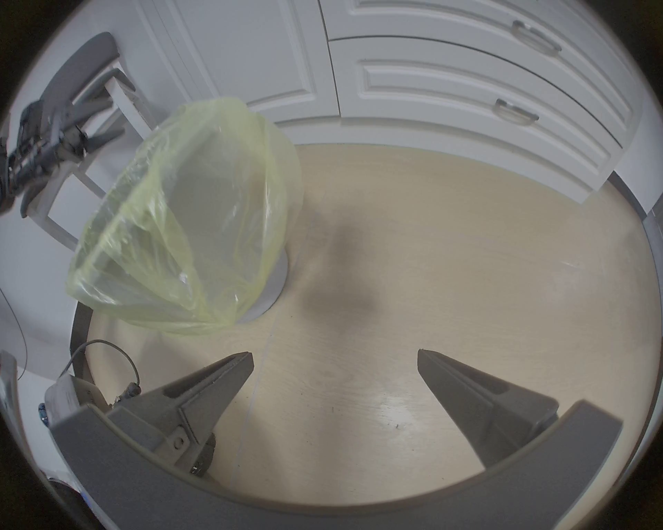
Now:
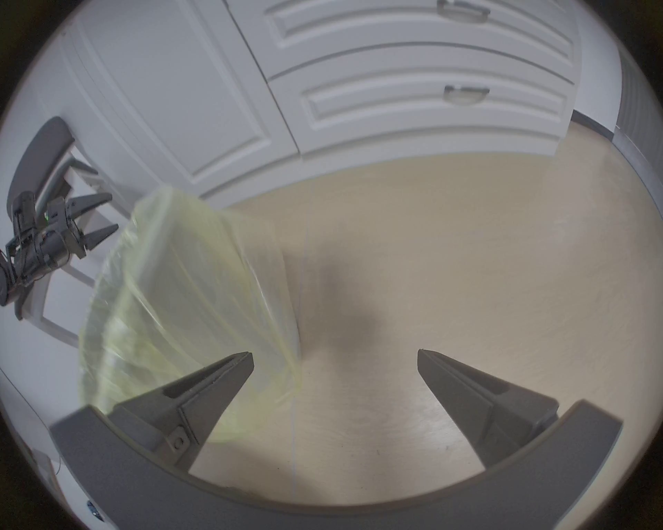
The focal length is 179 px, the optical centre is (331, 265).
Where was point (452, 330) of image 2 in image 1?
[433, 316]
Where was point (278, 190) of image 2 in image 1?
[309, 147]
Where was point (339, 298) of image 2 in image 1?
[339, 257]
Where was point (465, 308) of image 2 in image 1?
[452, 302]
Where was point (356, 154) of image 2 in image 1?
[394, 134]
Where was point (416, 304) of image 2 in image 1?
[407, 283]
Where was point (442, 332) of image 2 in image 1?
[424, 316]
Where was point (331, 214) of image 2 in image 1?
[354, 181]
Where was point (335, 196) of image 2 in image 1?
[362, 167]
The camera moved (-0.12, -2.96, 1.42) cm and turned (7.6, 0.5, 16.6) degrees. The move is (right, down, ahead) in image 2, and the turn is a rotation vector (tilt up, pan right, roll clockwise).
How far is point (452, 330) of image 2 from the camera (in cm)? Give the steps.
Match in image 1: (433, 316)
Lens distortion: too large to triangulate
Depth by eye ≈ 20.8 cm
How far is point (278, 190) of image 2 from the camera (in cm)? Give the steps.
Match in image 1: (309, 147)
Lens distortion: too large to triangulate
Depth by eye ≈ 49.0 cm
